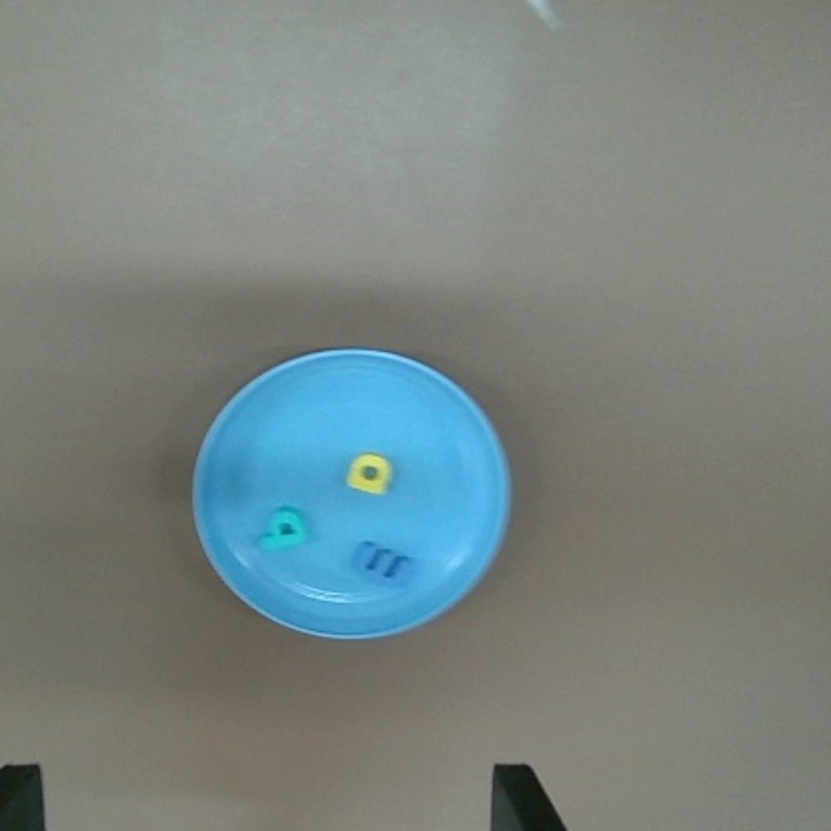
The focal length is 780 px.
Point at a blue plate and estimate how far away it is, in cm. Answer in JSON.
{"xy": [349, 485], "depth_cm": 50.9}
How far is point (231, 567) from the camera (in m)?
0.514
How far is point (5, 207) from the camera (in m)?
0.451
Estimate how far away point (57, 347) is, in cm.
48.1
